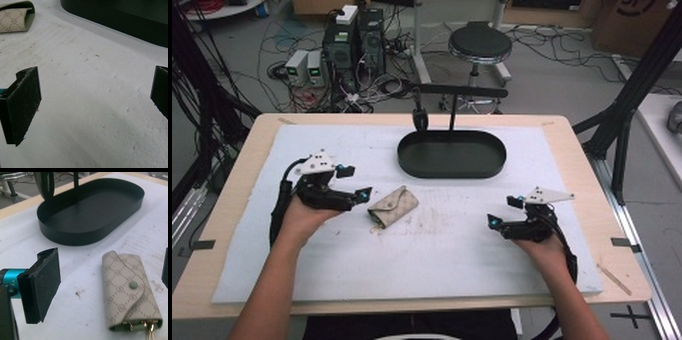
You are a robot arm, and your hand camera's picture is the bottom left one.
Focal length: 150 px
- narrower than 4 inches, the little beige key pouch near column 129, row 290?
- Yes
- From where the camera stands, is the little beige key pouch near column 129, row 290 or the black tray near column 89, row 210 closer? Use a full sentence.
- Of the little beige key pouch near column 129, row 290 and the black tray near column 89, row 210, the lower depth value goes to the little beige key pouch.
